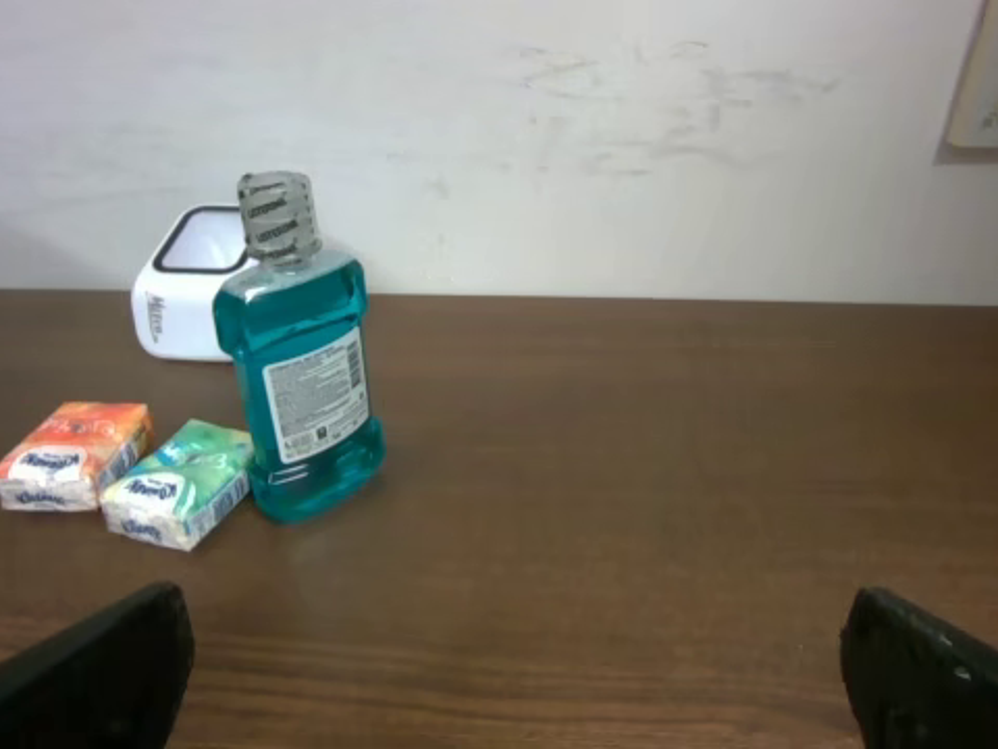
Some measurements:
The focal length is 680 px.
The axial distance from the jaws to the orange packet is twenty-five centimetres.
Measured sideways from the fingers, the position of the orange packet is twenty-four centimetres left.
